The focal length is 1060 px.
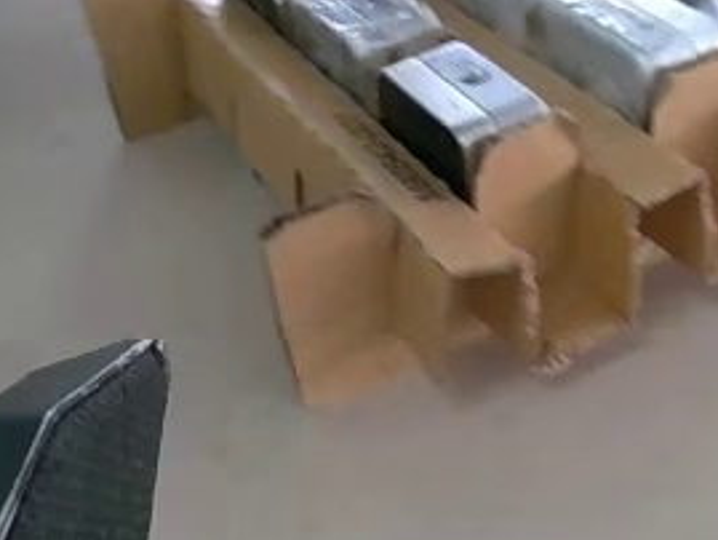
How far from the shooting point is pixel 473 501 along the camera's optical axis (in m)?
0.201

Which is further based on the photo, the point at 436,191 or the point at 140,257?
the point at 140,257

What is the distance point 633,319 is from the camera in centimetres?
24.0

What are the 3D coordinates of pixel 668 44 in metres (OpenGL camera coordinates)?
(0.074, 0.054, -0.252)

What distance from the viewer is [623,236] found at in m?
0.230

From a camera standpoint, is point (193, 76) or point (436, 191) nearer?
point (436, 191)

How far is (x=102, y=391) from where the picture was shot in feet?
0.277

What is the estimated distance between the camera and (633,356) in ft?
0.752

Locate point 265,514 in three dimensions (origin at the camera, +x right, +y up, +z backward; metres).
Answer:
(-0.018, -0.048, -0.206)

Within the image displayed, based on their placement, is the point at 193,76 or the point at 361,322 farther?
the point at 193,76

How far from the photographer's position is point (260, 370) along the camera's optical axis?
0.804 feet

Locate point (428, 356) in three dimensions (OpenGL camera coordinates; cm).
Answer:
(1.5, -1.9, -23.1)

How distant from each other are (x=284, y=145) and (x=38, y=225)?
0.277 feet

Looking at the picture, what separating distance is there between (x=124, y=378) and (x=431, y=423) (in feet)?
0.451

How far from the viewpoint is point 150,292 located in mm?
281

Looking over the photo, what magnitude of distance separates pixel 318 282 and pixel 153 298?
0.073 m

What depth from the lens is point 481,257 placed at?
0.213 metres

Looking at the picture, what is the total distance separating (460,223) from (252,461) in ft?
0.217

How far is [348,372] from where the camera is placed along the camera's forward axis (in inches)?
9.18

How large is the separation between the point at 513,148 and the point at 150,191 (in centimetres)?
13.8

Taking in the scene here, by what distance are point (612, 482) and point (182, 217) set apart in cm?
15.9
